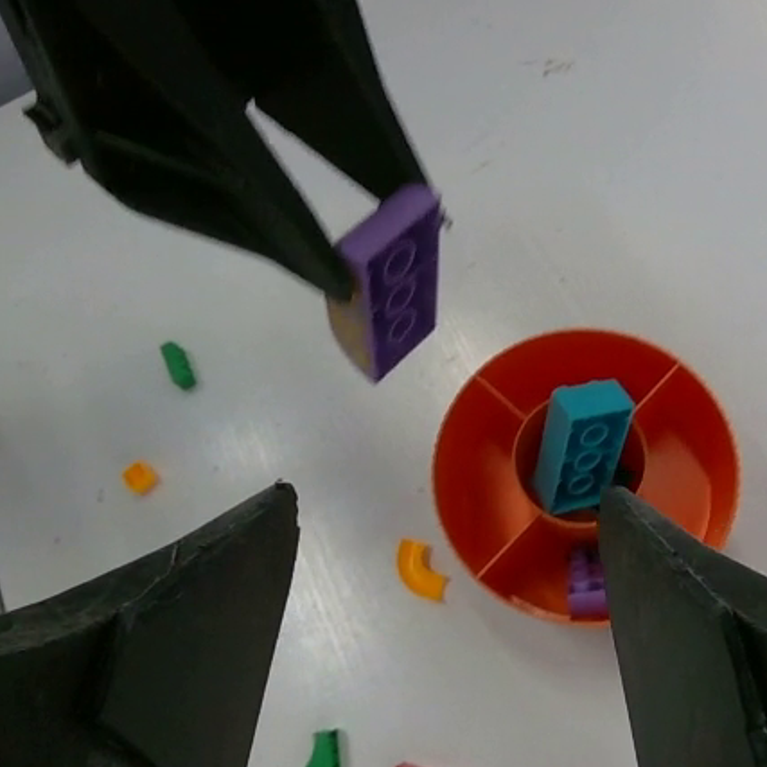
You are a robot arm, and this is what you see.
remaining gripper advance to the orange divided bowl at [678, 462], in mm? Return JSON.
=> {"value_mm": 157}
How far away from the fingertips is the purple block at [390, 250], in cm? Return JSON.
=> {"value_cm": 7.6}
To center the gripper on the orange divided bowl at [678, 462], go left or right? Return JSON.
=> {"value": "right"}
